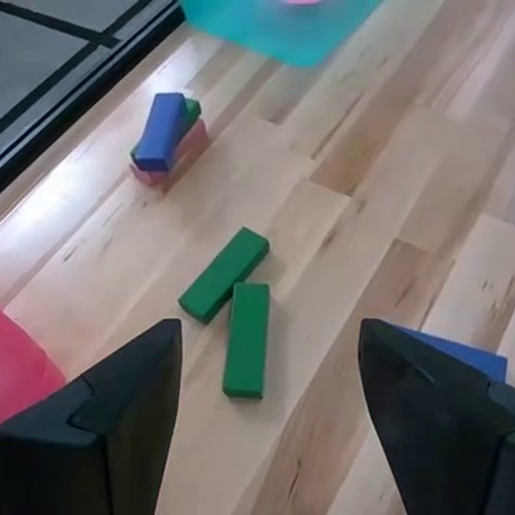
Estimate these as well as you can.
From the camera's viewpoint, should the small blue block @ (155, 150) be moved right or left to close the sideways gap to the green block @ (238, 259)?
Options: right | left
Answer: right
Someone faces the lens and wants the green block @ (238, 259). Starting from the small blue block @ (155, 150), which way should they reach, their left or right?
Options: left | right
Answer: left
